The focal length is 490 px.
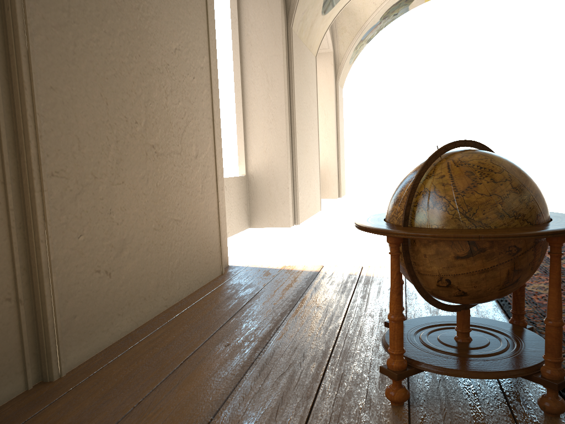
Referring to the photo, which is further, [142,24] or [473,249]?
[142,24]

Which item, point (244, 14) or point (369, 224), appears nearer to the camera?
point (369, 224)

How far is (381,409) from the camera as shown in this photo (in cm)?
267

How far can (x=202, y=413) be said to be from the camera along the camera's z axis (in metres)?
2.70

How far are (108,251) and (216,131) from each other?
268 cm

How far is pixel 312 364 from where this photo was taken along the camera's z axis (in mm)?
3299

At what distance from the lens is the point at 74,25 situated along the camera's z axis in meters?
3.45

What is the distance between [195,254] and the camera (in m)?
5.40

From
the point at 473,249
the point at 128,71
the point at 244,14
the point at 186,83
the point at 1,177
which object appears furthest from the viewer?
the point at 244,14

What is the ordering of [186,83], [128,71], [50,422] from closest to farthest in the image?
[50,422]
[128,71]
[186,83]

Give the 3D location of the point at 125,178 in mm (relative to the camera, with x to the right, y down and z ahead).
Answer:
(-1303, -358, 4062)

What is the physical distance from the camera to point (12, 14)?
9.63 feet

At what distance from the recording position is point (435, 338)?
3032 mm

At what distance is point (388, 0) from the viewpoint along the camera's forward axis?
16.0 meters

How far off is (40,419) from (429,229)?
2348 mm

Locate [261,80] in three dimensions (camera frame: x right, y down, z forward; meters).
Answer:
(-0.43, -2.93, 10.15)

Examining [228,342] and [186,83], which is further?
[186,83]

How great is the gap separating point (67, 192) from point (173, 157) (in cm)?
167

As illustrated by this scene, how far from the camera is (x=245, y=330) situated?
4015 millimetres

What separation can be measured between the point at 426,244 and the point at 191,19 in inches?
159

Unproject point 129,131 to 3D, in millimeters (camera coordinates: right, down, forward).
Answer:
(-1289, -766, 4134)

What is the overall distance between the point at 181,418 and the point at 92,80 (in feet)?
8.19

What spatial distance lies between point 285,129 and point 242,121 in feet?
3.05
